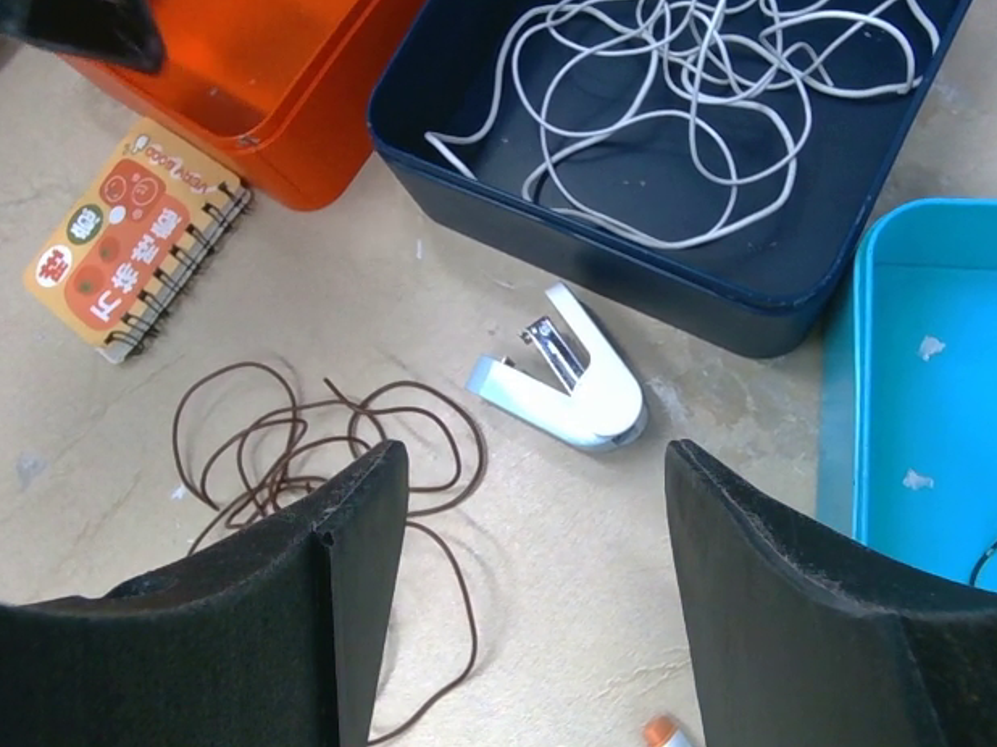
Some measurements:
Query: Would 'it's to the left of the stapler at x=592, y=410' be a correct hint for locating the small orange notebook at x=128, y=249 in this photo?
Result: yes
Query: To have a horizontal scan of the image reach the stapler at x=592, y=410 before the small orange notebook at x=128, y=249, should it begin at the left or right edge?
Result: right
